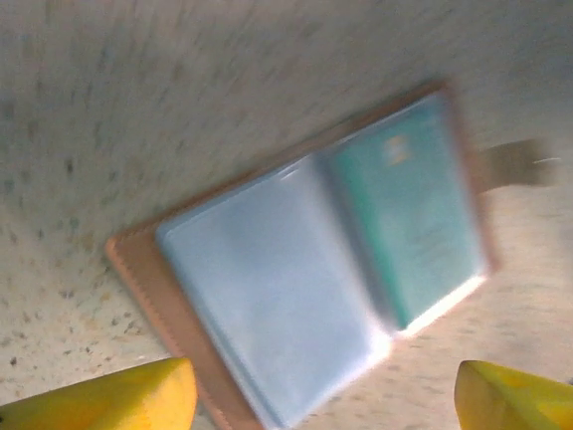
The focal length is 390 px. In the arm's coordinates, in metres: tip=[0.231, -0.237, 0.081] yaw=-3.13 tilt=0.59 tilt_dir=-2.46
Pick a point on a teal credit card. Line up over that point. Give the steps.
Teal credit card: at (413, 214)
Going straight down, the gripper lands at: (250, 312)
Gap right in the picture: about 0.074 m
Gap up in the picture: about 0.035 m
Picture right, in the arm's axes = (cos(yaw), sin(yaw)) = (cos(-3.13), sin(-3.13)) = (-1.000, -0.012)
Picture up, in the arm's axes = (-sin(yaw), cos(yaw)) = (0.012, -1.000)
Move = gap right * picture right + gap up * picture up = 0.074 * (-1.000, -0.012) + 0.035 * (0.012, -1.000) = (-0.074, -0.036) m
Goal = tip + move = (0.231, -0.237) + (-0.074, -0.036) = (0.157, -0.273) m
Length of the move = sqrt((-0.074)^2 + (-0.036)^2) = 0.082 m
Lined up already (within 0.02 m)? 0.082 >= 0.02, so no
